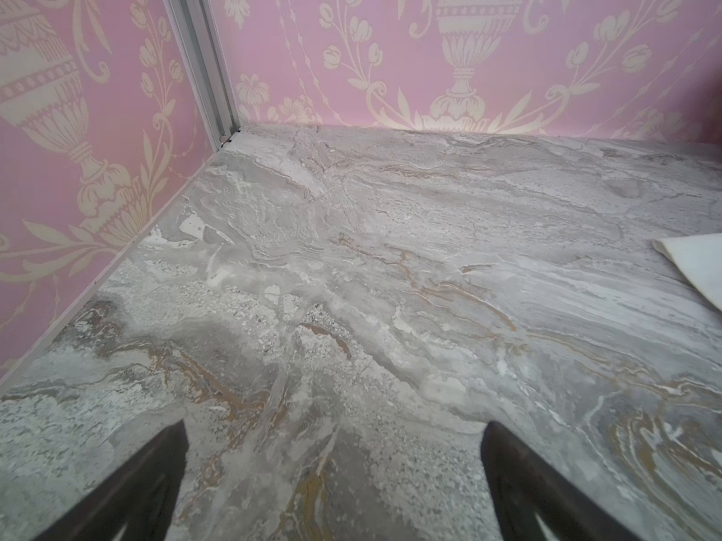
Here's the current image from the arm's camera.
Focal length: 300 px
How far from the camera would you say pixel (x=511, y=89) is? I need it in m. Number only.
0.370
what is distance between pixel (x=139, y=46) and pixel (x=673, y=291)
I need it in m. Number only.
0.501
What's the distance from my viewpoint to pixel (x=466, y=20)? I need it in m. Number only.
0.331
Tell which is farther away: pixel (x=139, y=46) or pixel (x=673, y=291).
pixel (x=139, y=46)
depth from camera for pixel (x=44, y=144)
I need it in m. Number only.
0.221
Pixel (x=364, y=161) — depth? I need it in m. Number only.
0.331
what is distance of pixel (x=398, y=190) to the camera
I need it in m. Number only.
0.295
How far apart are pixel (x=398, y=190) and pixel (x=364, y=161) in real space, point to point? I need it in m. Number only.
0.062
